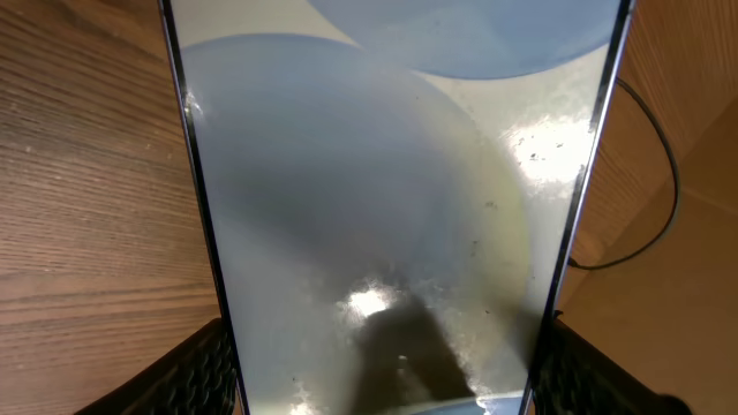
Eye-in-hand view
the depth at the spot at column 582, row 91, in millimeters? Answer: 66 millimeters
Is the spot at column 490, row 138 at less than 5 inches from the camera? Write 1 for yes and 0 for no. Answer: 1
